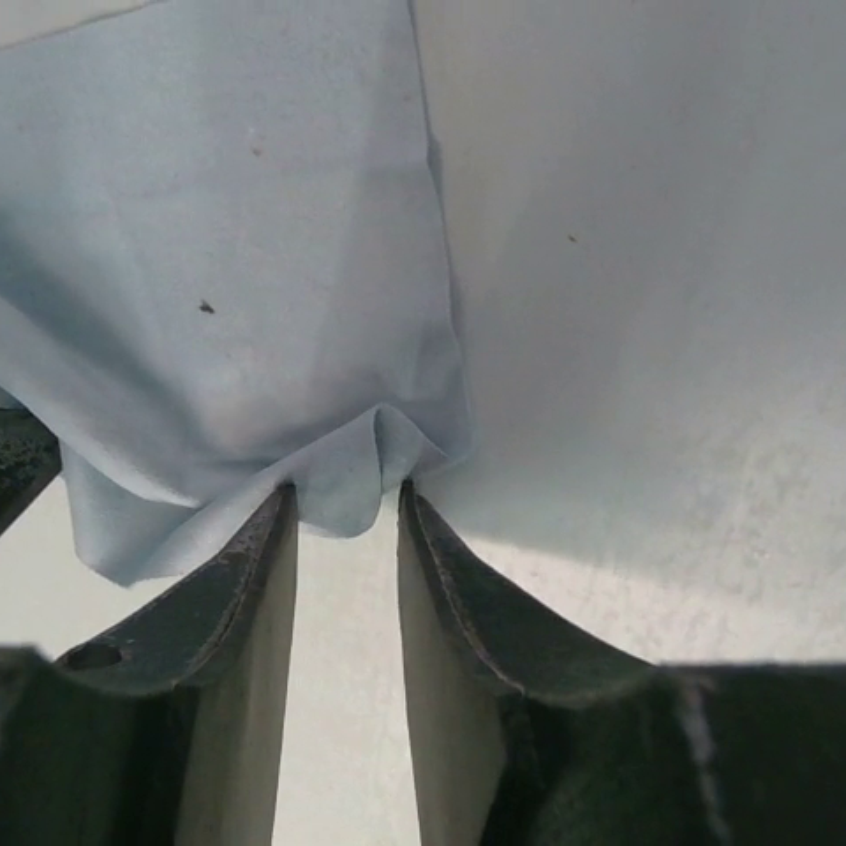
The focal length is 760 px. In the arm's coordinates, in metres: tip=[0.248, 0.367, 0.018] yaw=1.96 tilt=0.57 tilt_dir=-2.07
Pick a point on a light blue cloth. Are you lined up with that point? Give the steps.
Light blue cloth: at (136, 198)
Going straight down, the gripper lands at: (352, 500)
Gap right in the image: about -0.045 m
Gap up in the image: about 0.056 m
Image right, in the arm's axes = (cos(yaw), sin(yaw)) = (cos(1.96), sin(1.96)) = (-0.379, 0.925)
Image up, in the arm's axes = (-sin(yaw), cos(yaw)) = (-0.925, -0.379)
Move = gap right * image right + gap up * image up = -0.045 * (-0.379, 0.925) + 0.056 * (-0.925, -0.379) = (-0.035, -0.063) m
New position = tip + move = (0.248, 0.367) + (-0.035, -0.063) = (0.213, 0.304) m
Length of the move = sqrt((-0.035)^2 + (-0.063)^2) = 0.072 m
Lined up (within 0.02 m)? 0.072 >= 0.02, so no
